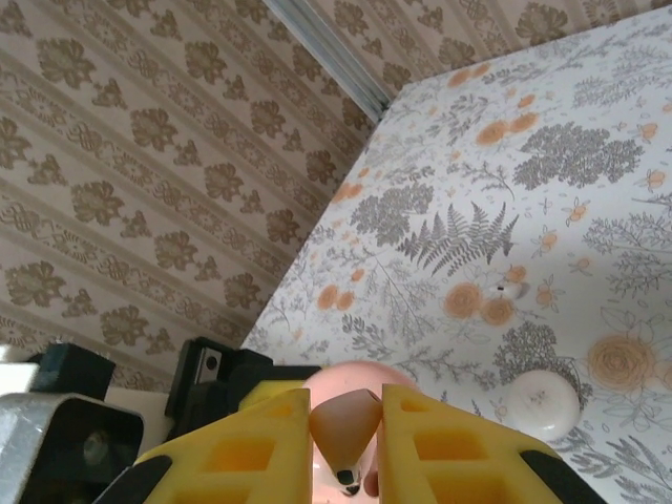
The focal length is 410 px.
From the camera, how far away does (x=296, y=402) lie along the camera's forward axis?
3.24 inches

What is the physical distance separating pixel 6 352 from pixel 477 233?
41.1 cm

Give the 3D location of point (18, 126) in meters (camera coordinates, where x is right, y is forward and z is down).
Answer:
(-0.431, 0.545, -0.168)

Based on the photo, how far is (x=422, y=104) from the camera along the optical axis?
27.15 inches

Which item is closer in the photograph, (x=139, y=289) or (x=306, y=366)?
(x=306, y=366)

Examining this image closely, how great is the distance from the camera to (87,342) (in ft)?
2.026

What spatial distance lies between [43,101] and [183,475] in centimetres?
67.2

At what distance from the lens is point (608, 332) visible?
30.2cm

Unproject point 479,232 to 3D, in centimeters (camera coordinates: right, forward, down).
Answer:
(15.2, 44.5, -2.1)

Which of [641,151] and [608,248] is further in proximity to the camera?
[641,151]

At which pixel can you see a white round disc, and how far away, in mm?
[541, 404], 287 mm

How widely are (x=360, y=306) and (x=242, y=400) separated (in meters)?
0.370

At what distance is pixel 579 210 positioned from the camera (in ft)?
1.228

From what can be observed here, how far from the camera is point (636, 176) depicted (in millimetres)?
352

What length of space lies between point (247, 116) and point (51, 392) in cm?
66.4

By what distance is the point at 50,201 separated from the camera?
22.58 inches

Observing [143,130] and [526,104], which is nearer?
[526,104]

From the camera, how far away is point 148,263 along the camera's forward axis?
2.145 ft
